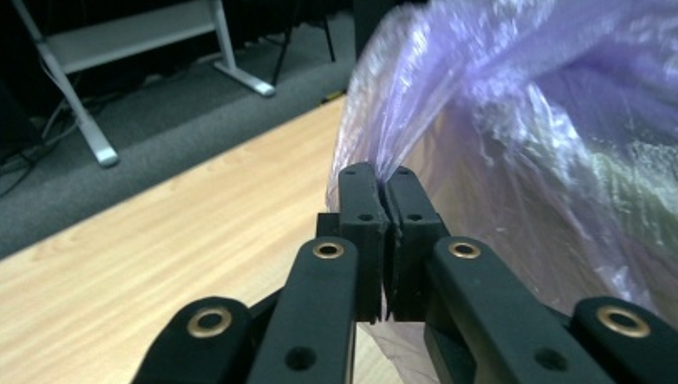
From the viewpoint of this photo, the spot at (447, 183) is 14.9 centimeters away.
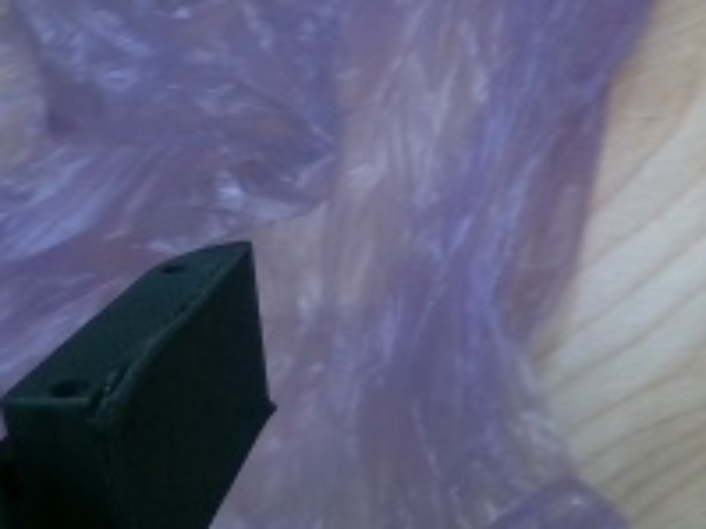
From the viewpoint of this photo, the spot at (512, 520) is 13.2 centimeters away.
